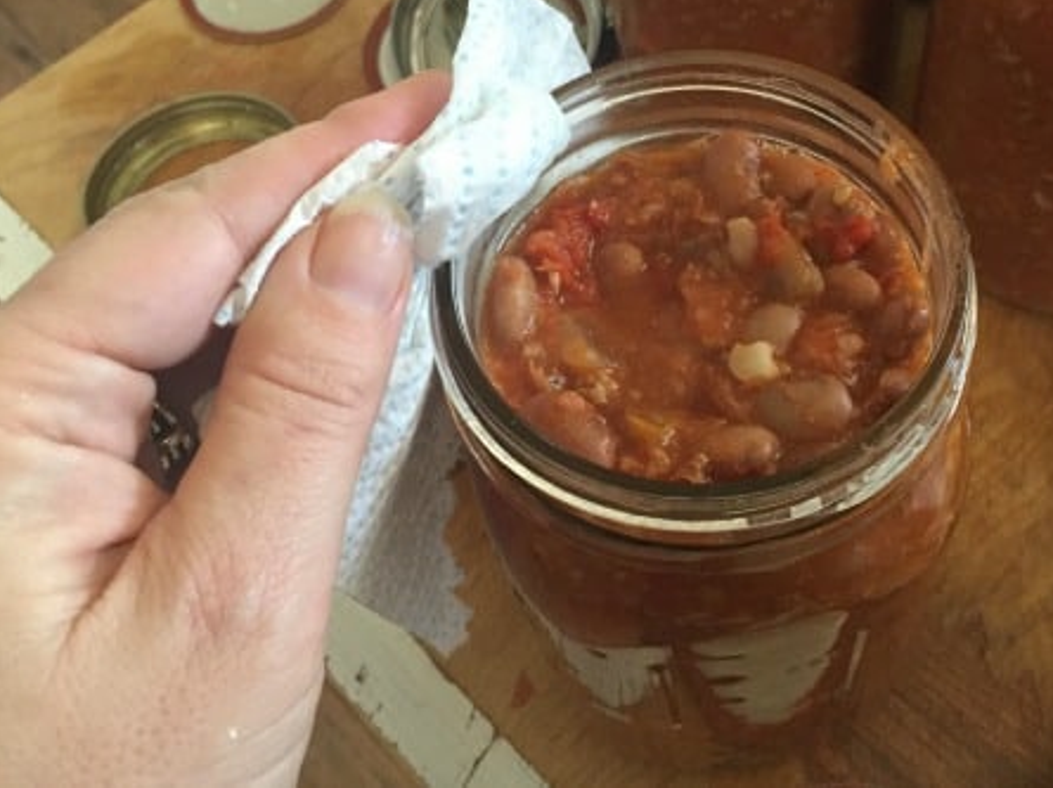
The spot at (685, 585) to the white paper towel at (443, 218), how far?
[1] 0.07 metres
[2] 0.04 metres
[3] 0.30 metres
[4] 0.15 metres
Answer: [1] 0.07 metres
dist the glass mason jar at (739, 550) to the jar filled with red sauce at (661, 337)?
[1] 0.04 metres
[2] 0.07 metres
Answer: [1] 0.04 metres
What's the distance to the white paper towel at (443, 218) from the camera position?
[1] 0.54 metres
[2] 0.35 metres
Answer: [2] 0.35 metres
